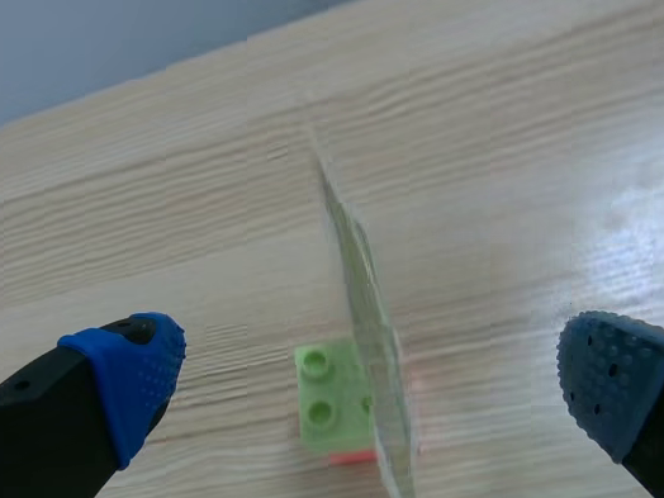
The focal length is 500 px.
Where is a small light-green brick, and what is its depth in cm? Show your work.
Location: (325, 394)
Edges: (298, 403), (372, 397)
Size in the image = √((372 - 298)² + (403 - 397)²) = 74 px
Actual size ≈ 2.3 cm
Depth = focal length · actual size / size in the image = 500 · 2.3 / 74 = 15.5 cm
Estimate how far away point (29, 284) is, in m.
0.27
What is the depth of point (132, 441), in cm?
9.7
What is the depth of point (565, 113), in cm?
21.9
